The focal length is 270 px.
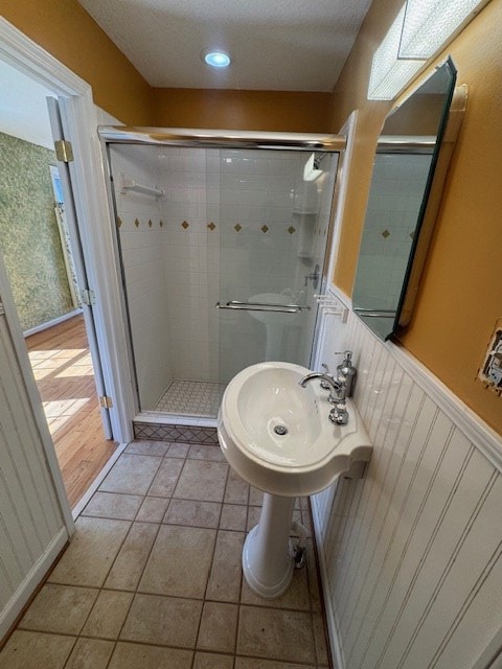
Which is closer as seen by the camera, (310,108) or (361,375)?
(361,375)

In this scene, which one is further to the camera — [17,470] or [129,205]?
[129,205]

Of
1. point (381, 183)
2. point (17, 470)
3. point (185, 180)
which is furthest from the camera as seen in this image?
point (185, 180)

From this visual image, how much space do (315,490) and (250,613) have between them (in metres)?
0.80

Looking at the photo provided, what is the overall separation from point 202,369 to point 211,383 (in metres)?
0.15

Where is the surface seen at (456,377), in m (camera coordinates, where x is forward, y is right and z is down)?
(0.50, 0.37, 0.08)

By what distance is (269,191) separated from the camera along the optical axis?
2.05m

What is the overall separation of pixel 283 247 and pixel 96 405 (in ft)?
6.56

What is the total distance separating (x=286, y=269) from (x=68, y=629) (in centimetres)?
221

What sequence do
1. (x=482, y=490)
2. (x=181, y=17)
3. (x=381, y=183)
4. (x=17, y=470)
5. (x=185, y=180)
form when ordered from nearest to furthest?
(x=482, y=490)
(x=381, y=183)
(x=17, y=470)
(x=181, y=17)
(x=185, y=180)

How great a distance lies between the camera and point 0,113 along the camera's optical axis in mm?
2432

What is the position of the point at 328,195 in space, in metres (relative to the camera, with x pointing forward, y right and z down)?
(1.61, 0.46, -0.81)

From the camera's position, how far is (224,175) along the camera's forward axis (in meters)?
2.02

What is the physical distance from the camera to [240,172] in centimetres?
200

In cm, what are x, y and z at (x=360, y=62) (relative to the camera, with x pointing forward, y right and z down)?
(121, 48, -120)

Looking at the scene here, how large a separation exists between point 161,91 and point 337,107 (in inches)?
48.5

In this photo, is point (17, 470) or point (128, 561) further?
point (128, 561)

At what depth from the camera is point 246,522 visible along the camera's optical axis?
4.74ft

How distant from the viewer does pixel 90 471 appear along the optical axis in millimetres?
1704

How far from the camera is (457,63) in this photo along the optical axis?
0.55 metres

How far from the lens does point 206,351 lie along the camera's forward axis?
8.28 ft

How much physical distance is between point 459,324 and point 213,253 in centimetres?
199

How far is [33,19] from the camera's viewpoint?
0.98 m
